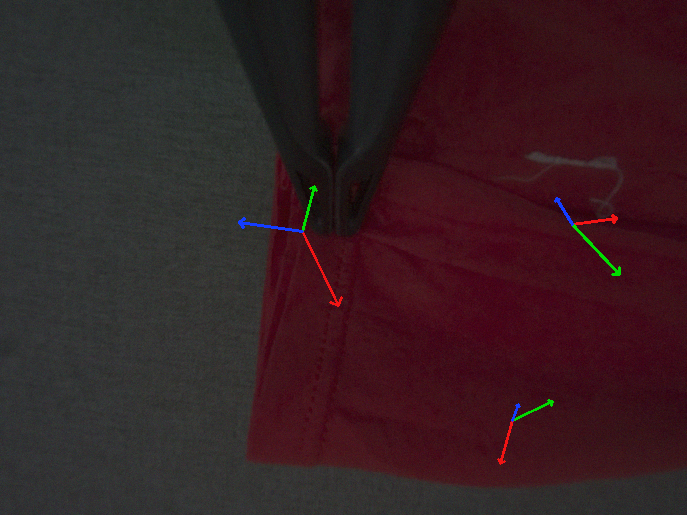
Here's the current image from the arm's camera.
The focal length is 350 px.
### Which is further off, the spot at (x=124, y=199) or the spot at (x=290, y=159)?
The spot at (x=124, y=199)

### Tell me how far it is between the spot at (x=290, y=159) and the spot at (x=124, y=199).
59 mm

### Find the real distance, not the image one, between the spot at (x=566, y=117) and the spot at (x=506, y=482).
102 mm

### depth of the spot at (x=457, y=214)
97 mm

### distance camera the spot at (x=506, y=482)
96 mm

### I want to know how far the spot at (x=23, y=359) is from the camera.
112 mm

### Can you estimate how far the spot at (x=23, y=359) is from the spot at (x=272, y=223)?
93 mm

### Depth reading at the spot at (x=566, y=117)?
93 mm

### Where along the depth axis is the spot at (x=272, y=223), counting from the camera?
100 mm

